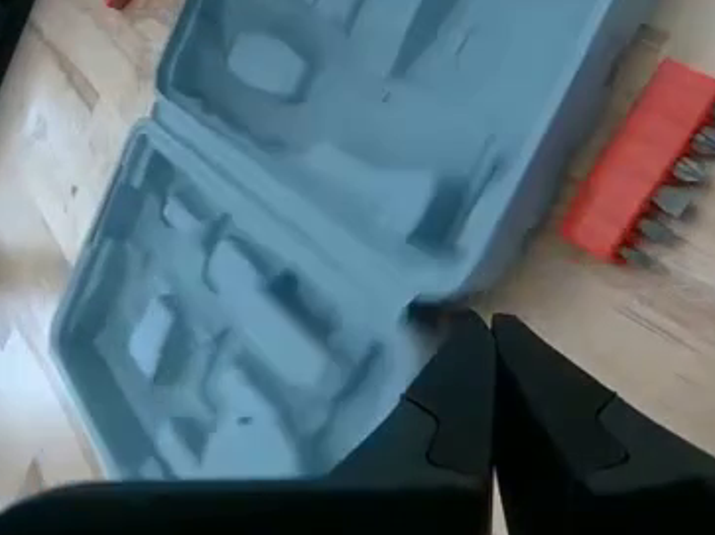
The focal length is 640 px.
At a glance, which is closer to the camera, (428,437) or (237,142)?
(428,437)

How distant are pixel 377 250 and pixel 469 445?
0.389 feet

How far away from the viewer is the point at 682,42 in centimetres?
14.9

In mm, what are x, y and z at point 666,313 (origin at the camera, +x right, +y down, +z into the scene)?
(72, 11, 143)

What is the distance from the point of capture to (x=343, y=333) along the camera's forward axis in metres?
0.194

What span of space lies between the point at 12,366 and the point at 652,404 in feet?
1.277

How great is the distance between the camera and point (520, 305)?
17.1 centimetres

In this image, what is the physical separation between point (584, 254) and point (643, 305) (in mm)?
21

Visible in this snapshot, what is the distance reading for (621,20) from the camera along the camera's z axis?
15.1cm

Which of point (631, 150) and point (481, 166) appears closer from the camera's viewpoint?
point (631, 150)

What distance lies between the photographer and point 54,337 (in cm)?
31.4

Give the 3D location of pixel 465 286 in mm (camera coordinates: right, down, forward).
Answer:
(28, 5, 161)

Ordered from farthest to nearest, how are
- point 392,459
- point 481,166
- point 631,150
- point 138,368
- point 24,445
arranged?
point 24,445 > point 138,368 > point 481,166 > point 631,150 > point 392,459

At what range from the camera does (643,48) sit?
156 mm

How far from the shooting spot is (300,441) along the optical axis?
7.74 inches

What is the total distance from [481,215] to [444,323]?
1.22 inches

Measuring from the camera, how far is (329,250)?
0.193 m

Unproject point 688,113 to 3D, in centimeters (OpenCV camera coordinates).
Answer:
(7.6, -3.5, 13.7)

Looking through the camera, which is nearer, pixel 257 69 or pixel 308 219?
pixel 308 219

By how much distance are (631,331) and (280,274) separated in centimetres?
11.4

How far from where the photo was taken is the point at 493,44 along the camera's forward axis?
18.5 cm

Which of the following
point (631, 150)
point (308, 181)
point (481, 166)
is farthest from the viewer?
point (308, 181)

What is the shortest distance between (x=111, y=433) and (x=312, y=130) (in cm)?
14.2
